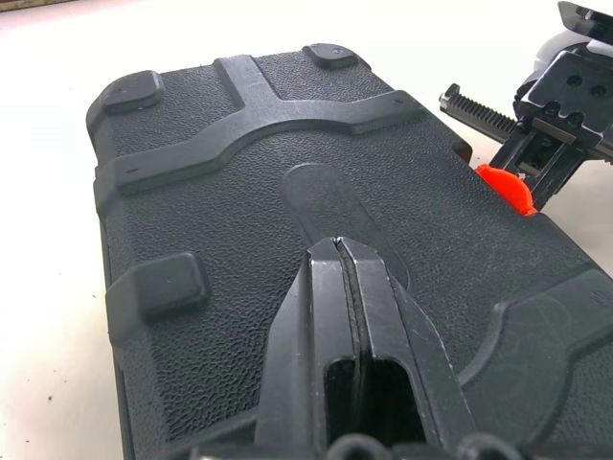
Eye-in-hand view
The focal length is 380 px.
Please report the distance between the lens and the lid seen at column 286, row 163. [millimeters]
About 146 millimeters.

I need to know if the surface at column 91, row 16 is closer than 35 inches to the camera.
Yes.

